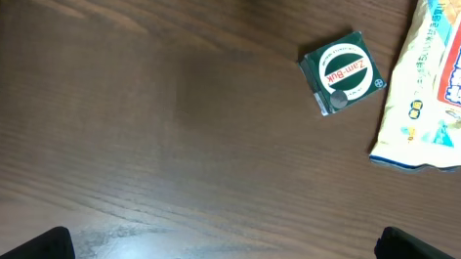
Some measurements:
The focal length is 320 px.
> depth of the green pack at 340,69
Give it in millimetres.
About 304 millimetres
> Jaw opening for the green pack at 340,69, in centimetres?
About 6.6 centimetres
